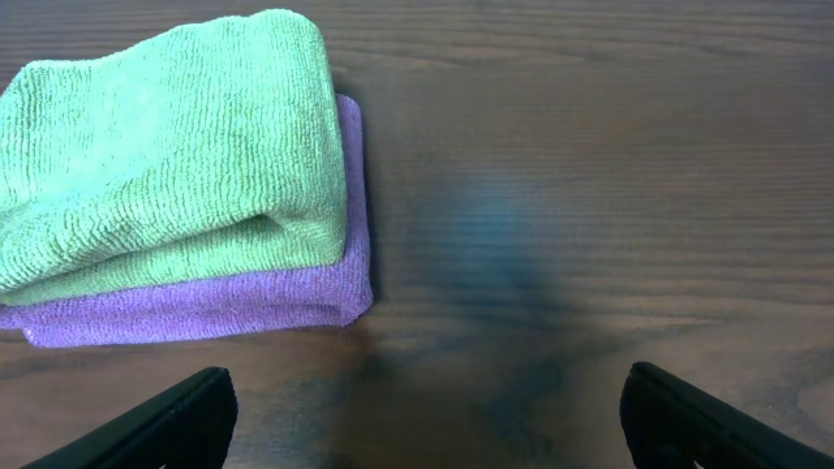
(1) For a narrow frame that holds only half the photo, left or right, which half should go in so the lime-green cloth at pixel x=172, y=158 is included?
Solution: Left.
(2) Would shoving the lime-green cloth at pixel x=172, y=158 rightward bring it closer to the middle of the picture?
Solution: Yes.
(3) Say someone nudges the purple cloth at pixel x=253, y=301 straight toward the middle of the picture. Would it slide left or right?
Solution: Right.
